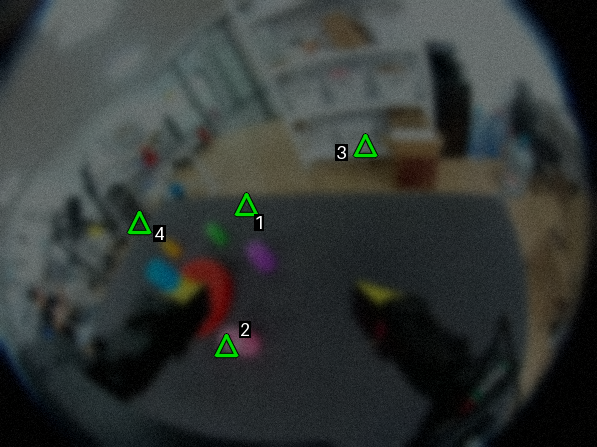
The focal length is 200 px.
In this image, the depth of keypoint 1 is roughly 20 inches.
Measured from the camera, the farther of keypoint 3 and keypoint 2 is keypoint 3.
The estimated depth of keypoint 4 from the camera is 70 inches.
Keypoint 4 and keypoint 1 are 80 inches apart.
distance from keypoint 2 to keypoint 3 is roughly 64 inches
